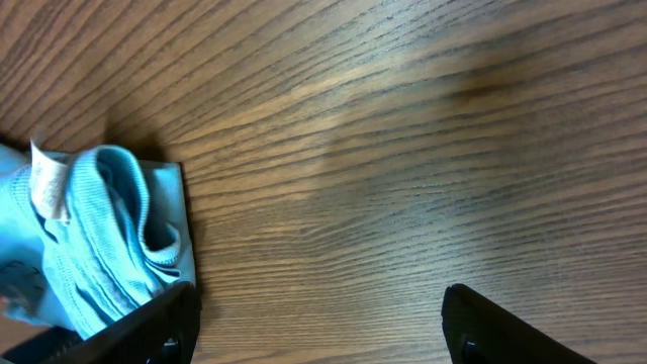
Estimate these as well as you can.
Q: lateral offset of the small tag at pixel [48, 170] from the end effector's fingertips. Give it in cm. Use signs: + is right.
-15.2

Would the hand remain short of the small tag at pixel [48, 170] following a 5.3 centimetres forward move along its axis?
Yes.

